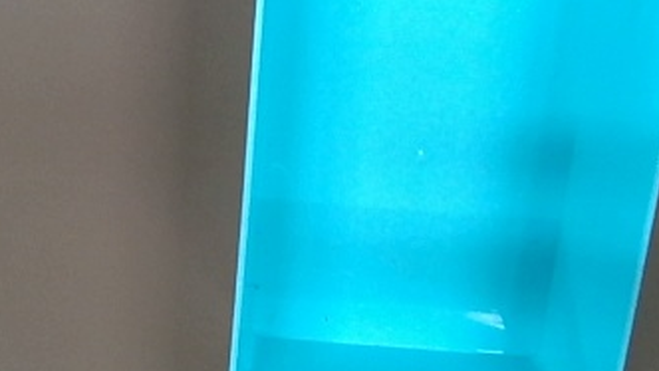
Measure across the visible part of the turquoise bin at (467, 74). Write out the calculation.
Real span ≈ 26.1 cm
Opposite edges: (246, 161), (658, 192)
Apparent span = √((658 − 246)² + (192 − 161)²) = 413 px
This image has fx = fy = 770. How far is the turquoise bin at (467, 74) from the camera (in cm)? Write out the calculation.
Depth = focal length × real span / apparent span = 770 × 26.1 / 413 = 48.7 cm
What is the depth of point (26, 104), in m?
0.543
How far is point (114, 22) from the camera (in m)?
0.528
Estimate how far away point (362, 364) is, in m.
0.553
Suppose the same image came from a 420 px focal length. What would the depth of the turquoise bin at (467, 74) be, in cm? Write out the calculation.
Depth = focal length × real span / apparent span = 420 × 26.1 / 413 = 26.5 cm
